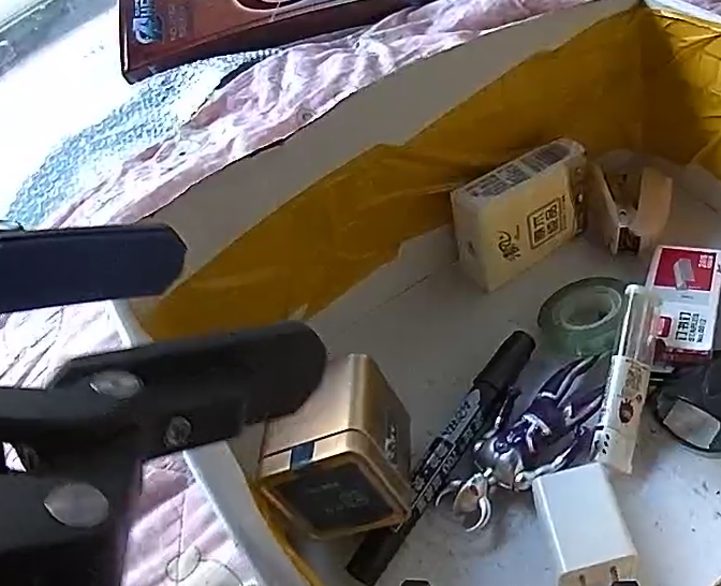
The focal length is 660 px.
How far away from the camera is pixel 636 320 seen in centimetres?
26.4

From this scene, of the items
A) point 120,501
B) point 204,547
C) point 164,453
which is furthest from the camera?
point 204,547

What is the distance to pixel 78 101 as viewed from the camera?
0.630 m

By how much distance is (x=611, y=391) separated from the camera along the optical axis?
0.827 feet

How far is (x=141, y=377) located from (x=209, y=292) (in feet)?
0.604

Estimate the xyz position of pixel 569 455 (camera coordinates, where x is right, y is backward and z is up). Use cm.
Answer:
(8.2, -24.5, -6.3)

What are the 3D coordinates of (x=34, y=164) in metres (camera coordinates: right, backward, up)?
(-0.316, -0.575, 0.134)

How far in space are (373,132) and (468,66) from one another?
2.16 inches

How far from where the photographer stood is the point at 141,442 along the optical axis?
0.091 metres

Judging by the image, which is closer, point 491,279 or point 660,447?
point 660,447

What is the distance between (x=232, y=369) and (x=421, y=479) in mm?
167

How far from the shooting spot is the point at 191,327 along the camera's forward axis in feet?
0.931

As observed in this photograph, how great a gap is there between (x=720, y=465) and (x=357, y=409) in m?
0.154

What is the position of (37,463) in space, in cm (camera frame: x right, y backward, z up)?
(-4.4, -7.9, -2.0)

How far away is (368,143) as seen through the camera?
11.44 inches

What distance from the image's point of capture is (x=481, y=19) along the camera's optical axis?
0.546 m

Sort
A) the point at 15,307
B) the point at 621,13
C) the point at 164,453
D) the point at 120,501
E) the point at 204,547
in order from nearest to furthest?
1. the point at 120,501
2. the point at 164,453
3. the point at 15,307
4. the point at 204,547
5. the point at 621,13

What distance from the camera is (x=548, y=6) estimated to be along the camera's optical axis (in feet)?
1.743

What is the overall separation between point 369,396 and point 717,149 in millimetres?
237

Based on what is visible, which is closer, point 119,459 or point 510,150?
point 119,459

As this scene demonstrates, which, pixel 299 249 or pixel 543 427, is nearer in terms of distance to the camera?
pixel 543 427

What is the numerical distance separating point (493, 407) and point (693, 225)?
16.6 cm

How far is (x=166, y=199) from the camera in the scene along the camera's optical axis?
0.457 m
